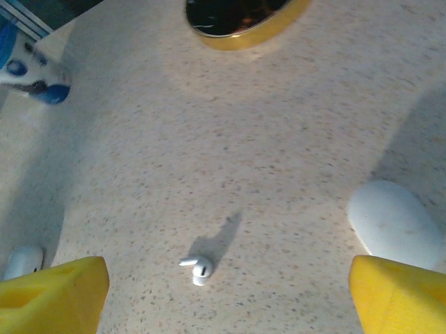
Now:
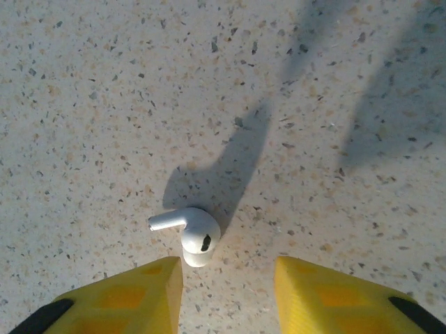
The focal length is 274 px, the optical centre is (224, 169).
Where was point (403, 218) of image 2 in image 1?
[292, 270]
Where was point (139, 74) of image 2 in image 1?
[190, 192]
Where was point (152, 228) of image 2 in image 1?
[180, 264]
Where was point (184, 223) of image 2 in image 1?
[196, 262]
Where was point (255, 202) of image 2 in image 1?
[230, 257]
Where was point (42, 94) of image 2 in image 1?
[144, 194]
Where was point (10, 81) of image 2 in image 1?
[130, 186]
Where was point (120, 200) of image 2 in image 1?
[168, 250]
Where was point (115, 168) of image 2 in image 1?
[169, 233]
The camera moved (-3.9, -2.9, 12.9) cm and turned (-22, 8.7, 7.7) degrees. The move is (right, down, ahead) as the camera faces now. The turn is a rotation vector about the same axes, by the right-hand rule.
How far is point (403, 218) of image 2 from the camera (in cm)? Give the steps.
In image 1: (292, 270)
Lens distortion: small
Corrected for the turn = (292, 270) rotated by (22, -8.7, -7.7) degrees = (251, 153)
Parallax in x = 251 - 403 = -152 px
Pixels from centre = 251 - 224 = 27 px
Depth = (focal length * move right - pixels from centre * move ahead) / parallax = (274 * (-3.9) - 27 * 12.9) / (-152) = (-1068.6 - 348.3) / (-152) = -1416.9 / (-152) = 9.3 cm
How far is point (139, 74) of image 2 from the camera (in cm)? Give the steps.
In image 1: (190, 192)
Lens distortion: small
Corrected for the turn = (190, 192) rotated by (22, -8.7, -7.7) degrees = (140, 91)
Parallax in y = 91 - 74 = 17 px
Pixels from centre = 91 - 169 = -78 px
Depth = (focal length * move down - pixels from centre * move ahead) / parallax = (274 * (-2.9) - (-78) * 12.9) / 17 = (-794.6 - (-1006.2)) / 17 = 211.6 / 17 = 12.4 cm
